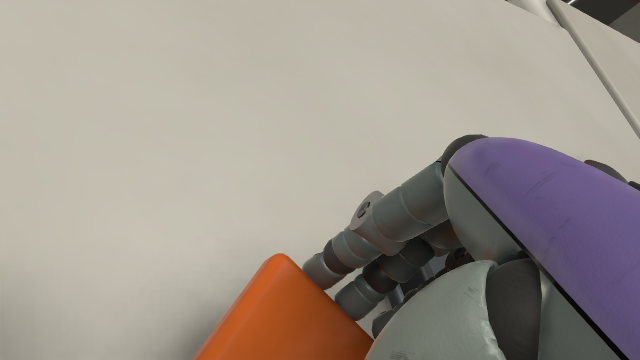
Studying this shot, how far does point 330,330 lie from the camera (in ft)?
0.59

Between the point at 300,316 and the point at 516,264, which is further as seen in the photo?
the point at 300,316

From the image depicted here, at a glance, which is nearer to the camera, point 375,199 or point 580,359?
point 580,359

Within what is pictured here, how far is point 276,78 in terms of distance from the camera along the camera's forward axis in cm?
30.2

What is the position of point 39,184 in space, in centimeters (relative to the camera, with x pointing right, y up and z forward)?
(-10.3, -0.2, 18.7)

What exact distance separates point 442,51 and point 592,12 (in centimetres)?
335.7

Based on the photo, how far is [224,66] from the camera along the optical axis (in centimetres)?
28.0

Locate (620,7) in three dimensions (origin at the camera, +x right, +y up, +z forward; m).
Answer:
(1.950, 1.119, 3.306)

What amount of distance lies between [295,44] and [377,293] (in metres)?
0.20

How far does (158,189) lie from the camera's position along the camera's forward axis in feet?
0.71

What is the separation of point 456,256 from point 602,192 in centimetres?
9.8

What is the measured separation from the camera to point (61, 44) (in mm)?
224

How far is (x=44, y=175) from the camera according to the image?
0.19 meters

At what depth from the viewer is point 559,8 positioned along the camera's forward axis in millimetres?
1193

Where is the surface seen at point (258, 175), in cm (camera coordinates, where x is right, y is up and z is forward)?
(-3.1, 0.2, 25.4)

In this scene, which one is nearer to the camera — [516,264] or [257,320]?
[516,264]

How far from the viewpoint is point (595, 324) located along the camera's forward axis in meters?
0.06

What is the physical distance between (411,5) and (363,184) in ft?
0.83

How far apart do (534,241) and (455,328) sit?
19mm

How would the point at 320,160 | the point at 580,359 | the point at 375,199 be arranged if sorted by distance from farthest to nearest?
1. the point at 320,160
2. the point at 375,199
3. the point at 580,359

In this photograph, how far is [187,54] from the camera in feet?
0.88

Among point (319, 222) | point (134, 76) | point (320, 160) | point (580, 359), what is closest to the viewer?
point (580, 359)

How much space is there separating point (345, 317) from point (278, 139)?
11.8cm
